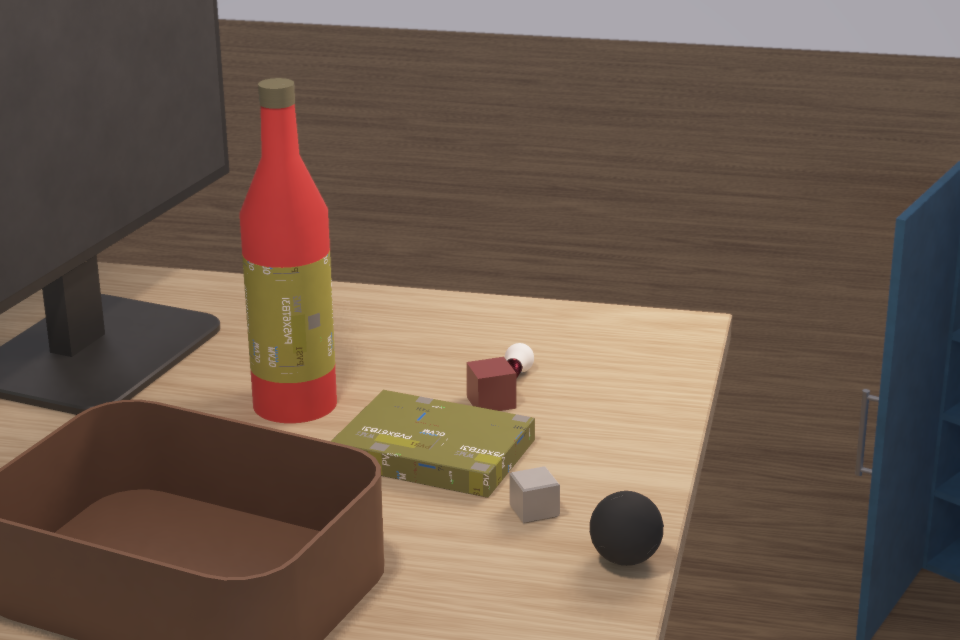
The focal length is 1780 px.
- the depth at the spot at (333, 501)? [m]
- The z-distance from the camera to the spot at (333, 501) is 1.39 m.
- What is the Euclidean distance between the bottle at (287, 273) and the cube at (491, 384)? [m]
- Between the bottle at (287, 273) and the cube at (491, 384), the distance is 0.21 m.
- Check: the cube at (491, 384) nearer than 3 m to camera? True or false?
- true
